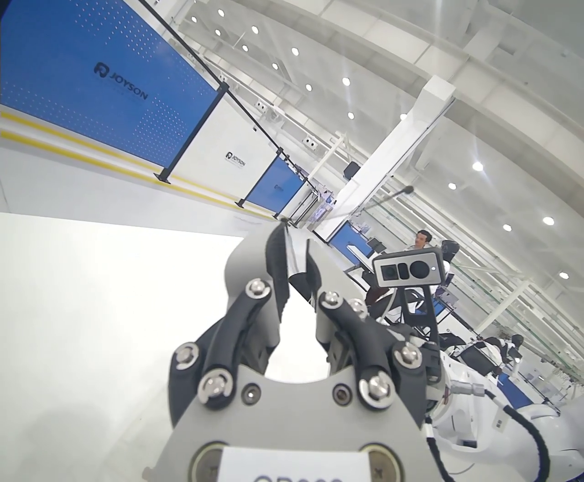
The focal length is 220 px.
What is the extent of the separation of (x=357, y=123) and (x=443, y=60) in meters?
1.995

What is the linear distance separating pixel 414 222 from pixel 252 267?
21.008 feet

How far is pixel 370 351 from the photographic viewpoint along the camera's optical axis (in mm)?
67

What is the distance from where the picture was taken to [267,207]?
13.541 feet

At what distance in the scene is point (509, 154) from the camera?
12.688 feet

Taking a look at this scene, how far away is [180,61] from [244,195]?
1.932 m

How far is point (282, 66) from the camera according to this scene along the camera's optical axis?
4.955m

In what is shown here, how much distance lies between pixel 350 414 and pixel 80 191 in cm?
187.1

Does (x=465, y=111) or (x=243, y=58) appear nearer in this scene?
(x=465, y=111)

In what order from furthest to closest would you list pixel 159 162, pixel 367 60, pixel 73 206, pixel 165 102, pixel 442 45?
pixel 367 60 → pixel 442 45 → pixel 159 162 → pixel 165 102 → pixel 73 206

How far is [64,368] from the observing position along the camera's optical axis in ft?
0.608

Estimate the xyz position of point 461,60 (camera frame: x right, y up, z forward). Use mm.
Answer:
(3115, 3420, 3774)

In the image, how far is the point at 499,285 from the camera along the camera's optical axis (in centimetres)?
510.4

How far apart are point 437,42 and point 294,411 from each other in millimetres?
5988

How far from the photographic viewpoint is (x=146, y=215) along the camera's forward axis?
158.5 cm

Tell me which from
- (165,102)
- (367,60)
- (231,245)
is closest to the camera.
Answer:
(231,245)

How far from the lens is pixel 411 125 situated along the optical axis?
4.226m

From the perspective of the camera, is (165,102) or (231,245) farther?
(165,102)

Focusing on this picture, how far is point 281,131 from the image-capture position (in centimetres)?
530.1

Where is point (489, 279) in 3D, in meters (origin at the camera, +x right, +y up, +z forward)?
(4.801, -0.943, 5.198)

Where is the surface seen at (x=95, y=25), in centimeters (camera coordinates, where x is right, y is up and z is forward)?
(-120.5, 129.0, 113.6)

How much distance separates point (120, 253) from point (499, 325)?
741.3 cm

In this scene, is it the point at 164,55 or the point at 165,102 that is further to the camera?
the point at 165,102
